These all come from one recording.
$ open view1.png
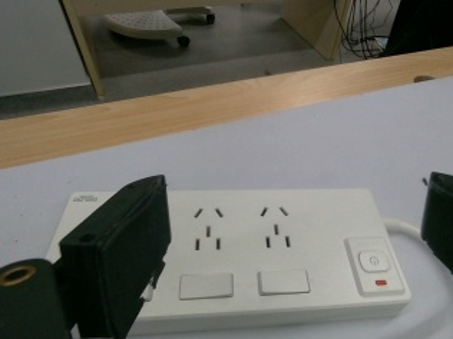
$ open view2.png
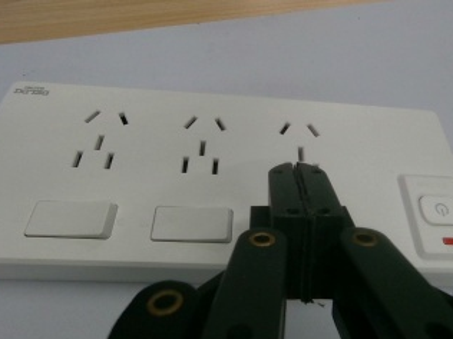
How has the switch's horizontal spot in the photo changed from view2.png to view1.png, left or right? right
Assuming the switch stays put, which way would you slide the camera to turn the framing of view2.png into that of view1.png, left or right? left
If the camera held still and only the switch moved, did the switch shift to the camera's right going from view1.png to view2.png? no
